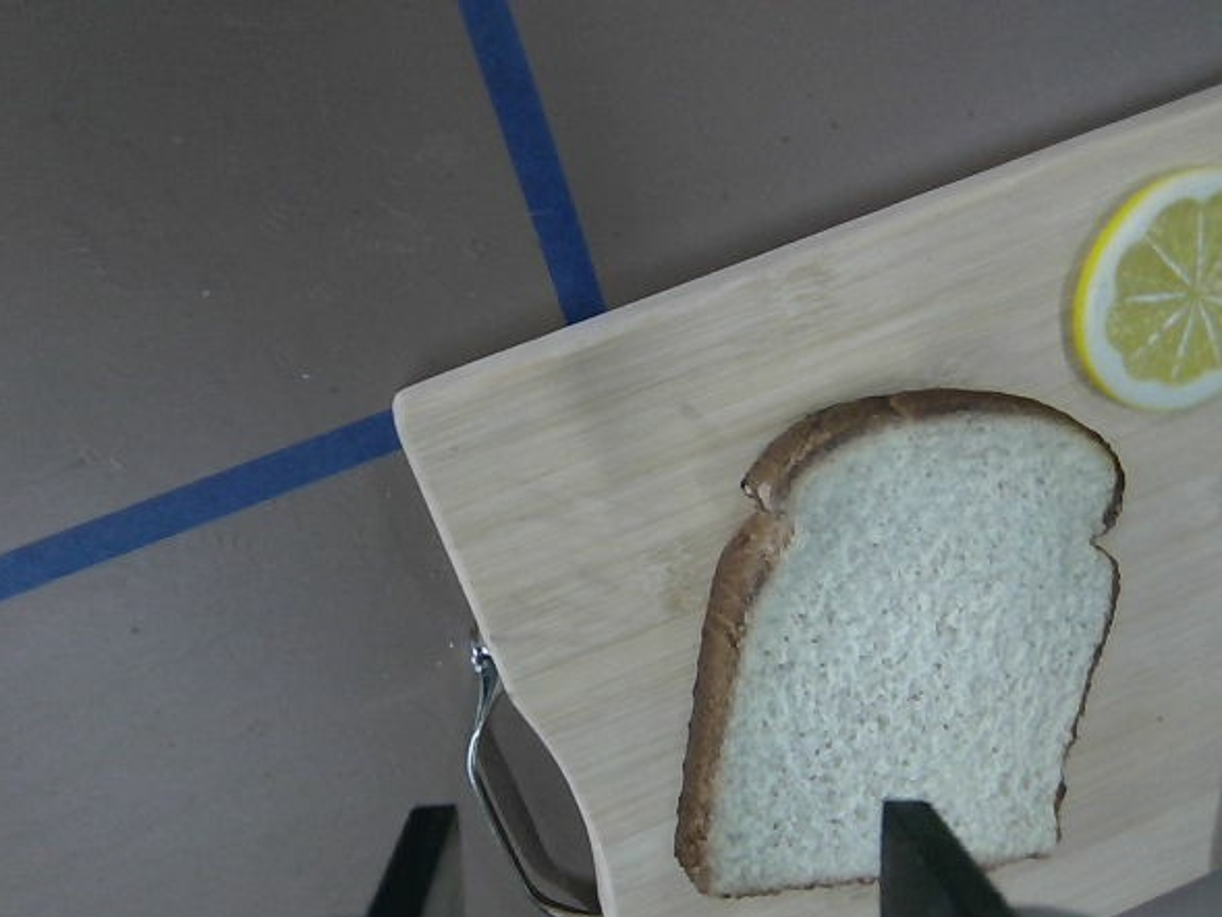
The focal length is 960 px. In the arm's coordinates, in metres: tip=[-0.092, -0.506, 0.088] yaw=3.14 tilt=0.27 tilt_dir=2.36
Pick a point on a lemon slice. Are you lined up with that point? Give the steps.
Lemon slice: at (1164, 295)
Where the gripper would land: (581, 645)
Gap right in the image: about 0.140 m
Gap up in the image: about 0.077 m
Image right, in the arm's axes = (cos(yaw), sin(yaw)) = (cos(3.14), sin(3.14)) = (-1.000, 0.002)
Image up, in the arm's axes = (-sin(yaw), cos(yaw)) = (-0.002, -1.000)
Move = gap right * image right + gap up * image up = 0.140 * (-1.000, 0.002) + 0.077 * (-0.002, -1.000) = (-0.140, -0.077) m
Goal = tip + move = (-0.092, -0.506) + (-0.140, -0.077) = (-0.232, -0.583) m
Length of the move = sqrt((-0.140)^2 + (-0.077)^2) = 0.160 m
Lined up (within 0.02 m)? 0.160 >= 0.02, so no
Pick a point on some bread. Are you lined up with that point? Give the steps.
Bread: at (915, 586)
Where the gripper would land: (581, 645)
Gap right in the image: about 0.079 m
Gap up in the image: about 0.012 m
Image right, in the arm's axes = (cos(yaw), sin(yaw)) = (cos(3.14), sin(3.14)) = (-1.000, 0.002)
Image up, in the arm's axes = (-sin(yaw), cos(yaw)) = (-0.002, -1.000)
Move = gap right * image right + gap up * image up = 0.079 * (-1.000, 0.002) + 0.012 * (-0.002, -1.000) = (-0.079, -0.012) m
Goal = tip + move = (-0.092, -0.506) + (-0.079, -0.012) = (-0.171, -0.518) m
Length of the move = sqrt((-0.079)^2 + (-0.012)^2) = 0.080 m
Lined up (within 0.02 m)? 0.080 >= 0.02, so no
